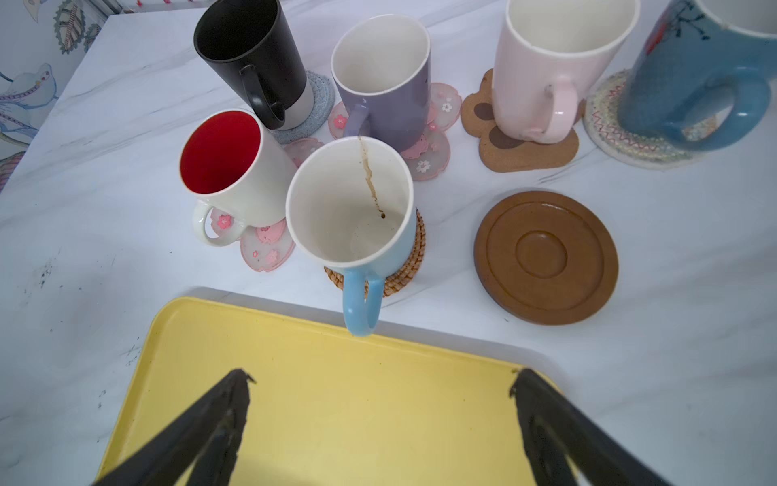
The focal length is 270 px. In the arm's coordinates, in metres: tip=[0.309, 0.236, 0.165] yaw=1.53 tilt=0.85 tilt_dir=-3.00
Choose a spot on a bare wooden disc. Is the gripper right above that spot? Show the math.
Bare wooden disc: pixel (546, 256)
Going straight down, the gripper lands at: (410, 358)
Gap right in the image ~ 0.121 m
Gap up in the image ~ 0.076 m
Image right, in the arm's axes = (cos(yaw), sin(yaw)) = (cos(1.53), sin(1.53)) = (0.041, 0.999)
Image up, in the arm's axes = (-sin(yaw), cos(yaw)) = (-0.999, 0.041)
Move = gap right * image right + gap up * image up = 0.121 * (0.041, 0.999) + 0.076 * (-0.999, 0.041) = (-0.071, 0.124) m
Goal = tip + move = (0.309, 0.236) + (-0.071, 0.124) = (0.238, 0.360) m
Distance to move = sqrt((-0.071)**2 + 0.124**2) = 0.143 m
Lined up (within 0.02 m)? 0.143 >= 0.02, so no
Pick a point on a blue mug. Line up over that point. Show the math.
Blue mug: pixel (673, 67)
Going straight down, the gripper lands at: (410, 358)
Gap right in the image ~ 0.195 m
Gap up in the image ~ 0.176 m
Image right, in the arm's axes = (cos(yaw), sin(yaw)) = (cos(1.53), sin(1.53)) = (0.041, 0.999)
Image up, in the arm's axes = (-sin(yaw), cos(yaw)) = (-0.999, 0.041)
Move = gap right * image right + gap up * image up = 0.195 * (0.041, 0.999) + 0.176 * (-0.999, 0.041) = (-0.168, 0.202) m
Goal = tip + move = (0.309, 0.236) + (-0.168, 0.202) = (0.141, 0.438) m
Distance to move = sqrt((-0.168)**2 + 0.202**2) = 0.263 m
Lined up already (within 0.02 m)? 0.263 >= 0.02, so no
